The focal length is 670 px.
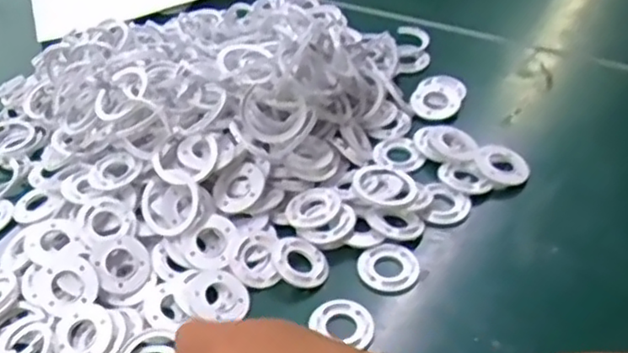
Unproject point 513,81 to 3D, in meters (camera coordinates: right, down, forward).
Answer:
(0.197, -0.094, 0.687)

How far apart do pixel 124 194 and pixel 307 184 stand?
5.81 inches

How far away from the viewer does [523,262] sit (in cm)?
51.0

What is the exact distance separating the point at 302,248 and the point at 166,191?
116mm

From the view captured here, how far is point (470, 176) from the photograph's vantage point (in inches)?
22.31

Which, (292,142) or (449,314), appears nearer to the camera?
(449,314)

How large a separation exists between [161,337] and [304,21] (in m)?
0.328

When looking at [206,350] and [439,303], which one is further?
[439,303]

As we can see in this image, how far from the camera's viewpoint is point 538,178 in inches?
22.50

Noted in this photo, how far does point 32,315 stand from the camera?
1.516 feet

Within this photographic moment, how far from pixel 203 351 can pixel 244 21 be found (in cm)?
45.6

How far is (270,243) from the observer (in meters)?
0.505

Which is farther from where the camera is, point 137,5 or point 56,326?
point 137,5

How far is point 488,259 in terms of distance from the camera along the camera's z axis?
51.1cm

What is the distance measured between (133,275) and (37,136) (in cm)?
22.4

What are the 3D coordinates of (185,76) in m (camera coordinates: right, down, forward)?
(-0.105, -0.081, 0.540)

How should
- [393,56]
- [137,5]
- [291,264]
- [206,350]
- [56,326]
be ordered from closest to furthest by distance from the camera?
[206,350] → [56,326] → [291,264] → [393,56] → [137,5]

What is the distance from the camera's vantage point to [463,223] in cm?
53.2

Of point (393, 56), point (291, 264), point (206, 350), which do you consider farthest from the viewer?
point (393, 56)

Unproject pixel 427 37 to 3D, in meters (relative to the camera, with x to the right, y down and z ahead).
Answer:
(0.116, -0.143, 0.707)

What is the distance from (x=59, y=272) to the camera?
0.462 m

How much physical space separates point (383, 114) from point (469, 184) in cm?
11.7

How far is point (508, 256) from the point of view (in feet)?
1.677
